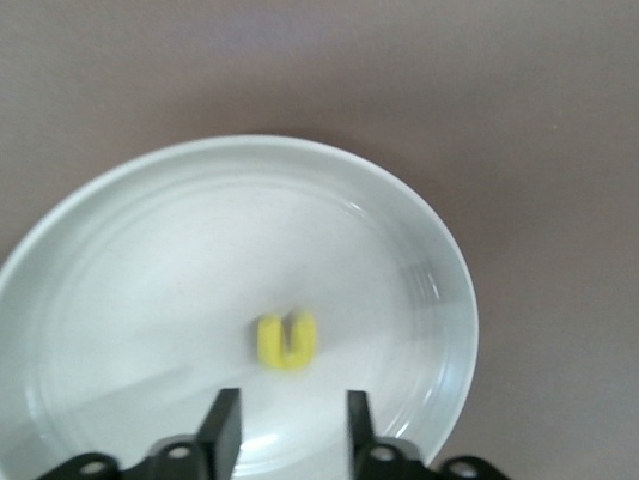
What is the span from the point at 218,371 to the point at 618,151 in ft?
0.708

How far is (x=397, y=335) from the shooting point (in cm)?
21.5

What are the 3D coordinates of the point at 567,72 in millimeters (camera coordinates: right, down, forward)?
(111, -75, 205)

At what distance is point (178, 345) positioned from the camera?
192 mm

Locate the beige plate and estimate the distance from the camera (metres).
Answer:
[121,235], 0.171 metres

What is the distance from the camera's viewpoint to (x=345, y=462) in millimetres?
227

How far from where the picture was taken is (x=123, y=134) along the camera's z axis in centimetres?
17.0

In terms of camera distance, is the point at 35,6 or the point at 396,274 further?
the point at 396,274

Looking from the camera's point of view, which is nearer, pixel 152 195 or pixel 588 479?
pixel 152 195

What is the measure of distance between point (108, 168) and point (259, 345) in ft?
0.307

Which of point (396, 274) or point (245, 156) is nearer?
point (245, 156)

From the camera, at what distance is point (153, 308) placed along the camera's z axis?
0.607 ft

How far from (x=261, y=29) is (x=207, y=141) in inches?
1.93

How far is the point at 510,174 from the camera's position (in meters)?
0.213

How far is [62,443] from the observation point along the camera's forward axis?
0.184 meters

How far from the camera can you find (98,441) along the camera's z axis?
192mm

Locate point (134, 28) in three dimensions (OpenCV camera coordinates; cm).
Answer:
(-6.4, -7.3, 16.1)

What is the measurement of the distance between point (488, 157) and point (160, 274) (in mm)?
150
